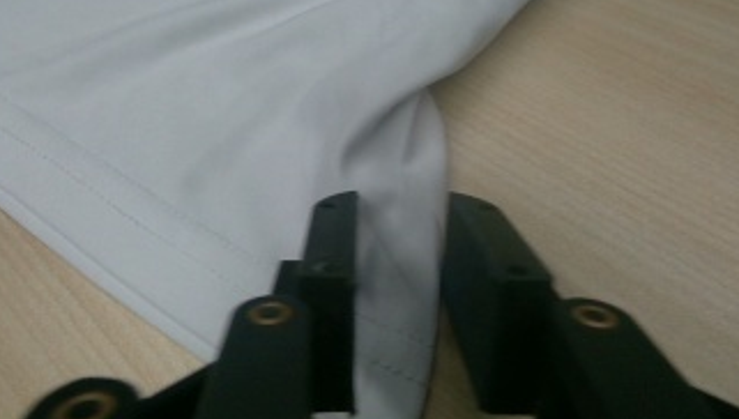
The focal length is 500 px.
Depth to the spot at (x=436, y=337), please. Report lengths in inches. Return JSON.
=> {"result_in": 3.6}
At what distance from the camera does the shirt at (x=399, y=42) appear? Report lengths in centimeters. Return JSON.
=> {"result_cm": 13.8}
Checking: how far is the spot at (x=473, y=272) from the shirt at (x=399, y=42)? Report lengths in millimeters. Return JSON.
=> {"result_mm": 82}
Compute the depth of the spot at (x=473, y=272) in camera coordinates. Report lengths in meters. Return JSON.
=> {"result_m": 0.080}
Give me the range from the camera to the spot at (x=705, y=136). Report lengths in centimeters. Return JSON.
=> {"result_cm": 12.0}
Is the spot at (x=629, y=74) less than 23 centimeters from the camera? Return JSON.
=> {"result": true}
